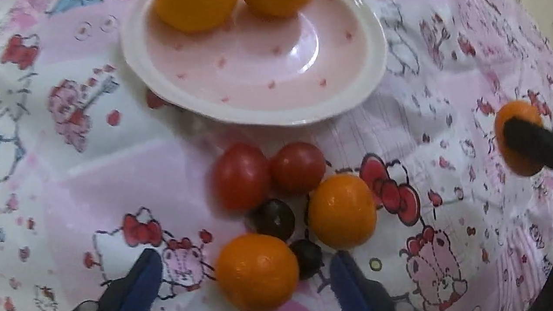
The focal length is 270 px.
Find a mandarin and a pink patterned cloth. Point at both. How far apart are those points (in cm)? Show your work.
Mandarin: pixel (257, 273), depth ≈ 11.7 cm
Pink patterned cloth: pixel (25, 174), depth ≈ 13.1 cm
Gap across the image ≈ 15.4 cm
Depth gap = 13.1 − 11.7 = 1.4 cm
Total distance = √(gap across the image² + depth gap²) = √(15.4² + 1.4²) = 15.5 cm
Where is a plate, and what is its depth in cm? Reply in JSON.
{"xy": [370, 35], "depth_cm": 17.2}
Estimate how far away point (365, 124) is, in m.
0.170
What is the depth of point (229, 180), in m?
0.139
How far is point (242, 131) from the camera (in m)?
0.163
